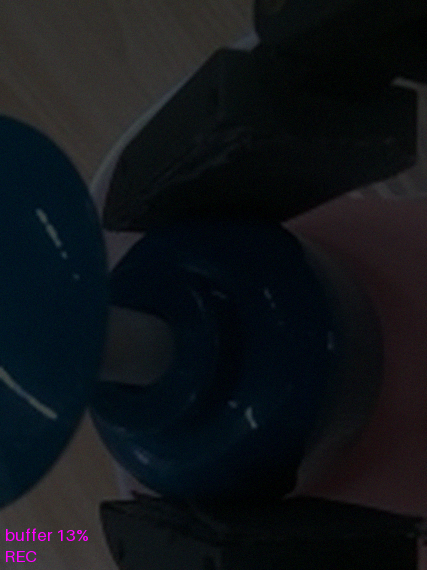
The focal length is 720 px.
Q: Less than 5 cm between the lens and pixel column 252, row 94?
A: No
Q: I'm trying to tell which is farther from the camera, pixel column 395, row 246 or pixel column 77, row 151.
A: Pixel column 77, row 151 is further.
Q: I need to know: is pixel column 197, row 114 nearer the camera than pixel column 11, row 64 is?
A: Yes
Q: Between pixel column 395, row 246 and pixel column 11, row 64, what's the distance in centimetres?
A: It comes to 25.6 cm.
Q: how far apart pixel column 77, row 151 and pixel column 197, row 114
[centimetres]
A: About 21.2 cm.
